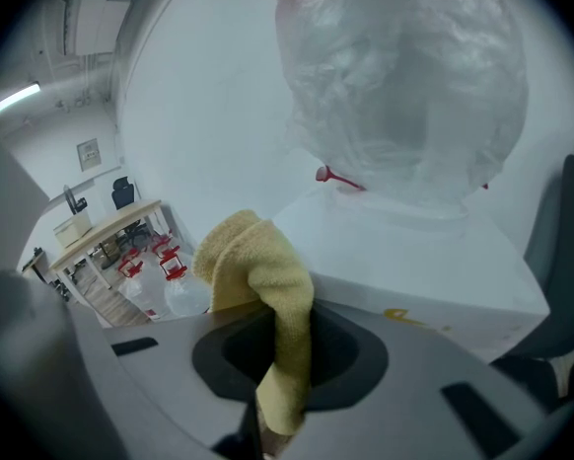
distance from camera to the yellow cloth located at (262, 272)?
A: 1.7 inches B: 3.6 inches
B
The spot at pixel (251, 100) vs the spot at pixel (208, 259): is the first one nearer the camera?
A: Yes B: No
B
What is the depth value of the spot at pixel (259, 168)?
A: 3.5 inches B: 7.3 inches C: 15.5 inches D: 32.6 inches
C
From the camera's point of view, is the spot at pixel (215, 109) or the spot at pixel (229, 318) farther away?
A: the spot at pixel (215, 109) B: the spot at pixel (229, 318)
A
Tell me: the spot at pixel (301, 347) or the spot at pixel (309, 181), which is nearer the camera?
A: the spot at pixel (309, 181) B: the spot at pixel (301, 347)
B
